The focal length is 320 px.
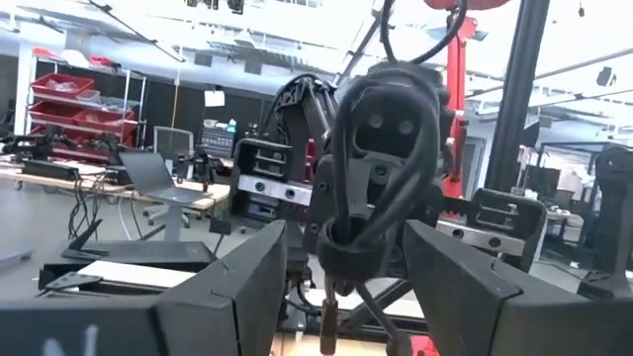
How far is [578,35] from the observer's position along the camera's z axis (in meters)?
3.736

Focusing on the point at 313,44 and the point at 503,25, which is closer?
the point at 503,25

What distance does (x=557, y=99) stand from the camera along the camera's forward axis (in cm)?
443.8

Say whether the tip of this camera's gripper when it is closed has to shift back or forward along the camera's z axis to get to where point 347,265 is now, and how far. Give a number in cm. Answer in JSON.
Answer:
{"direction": "forward", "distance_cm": 1.8}

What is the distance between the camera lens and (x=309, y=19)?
405.6cm

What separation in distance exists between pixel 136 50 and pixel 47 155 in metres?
3.104

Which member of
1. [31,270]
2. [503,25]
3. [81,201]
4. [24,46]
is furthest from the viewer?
[24,46]

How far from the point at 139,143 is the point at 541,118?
222.17 inches

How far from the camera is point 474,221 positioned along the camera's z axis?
187 millimetres

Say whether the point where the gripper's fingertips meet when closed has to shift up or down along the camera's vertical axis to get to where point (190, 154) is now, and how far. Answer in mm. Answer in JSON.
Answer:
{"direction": "up", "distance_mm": 222}

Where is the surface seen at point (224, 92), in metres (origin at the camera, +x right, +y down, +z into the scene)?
(-1.380, -1.291, 4.639)

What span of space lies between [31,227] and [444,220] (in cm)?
398.9

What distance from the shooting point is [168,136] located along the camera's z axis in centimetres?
379.8

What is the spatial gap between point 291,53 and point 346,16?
1.107 meters

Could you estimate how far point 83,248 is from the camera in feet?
3.771

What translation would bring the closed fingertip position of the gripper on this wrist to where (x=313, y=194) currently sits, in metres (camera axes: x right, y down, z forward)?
(-0.014, -0.012, 0.070)

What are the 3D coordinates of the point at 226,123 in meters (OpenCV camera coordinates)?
(-1.321, -0.828, 4.542)

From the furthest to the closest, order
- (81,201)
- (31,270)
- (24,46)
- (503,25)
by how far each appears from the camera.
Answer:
(24,46) → (503,25) → (31,270) → (81,201)

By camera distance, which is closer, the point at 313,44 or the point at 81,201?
the point at 81,201

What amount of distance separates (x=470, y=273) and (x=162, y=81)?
5.183 m

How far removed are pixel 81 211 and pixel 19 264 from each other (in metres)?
1.215

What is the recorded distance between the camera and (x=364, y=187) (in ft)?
0.557

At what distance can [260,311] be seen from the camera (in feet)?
0.244

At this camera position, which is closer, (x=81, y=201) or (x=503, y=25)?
(x=81, y=201)

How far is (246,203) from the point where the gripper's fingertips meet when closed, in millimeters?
118

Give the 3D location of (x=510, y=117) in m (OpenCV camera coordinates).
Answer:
(0.331, -0.111, 0.549)

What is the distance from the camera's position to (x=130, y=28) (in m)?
4.441
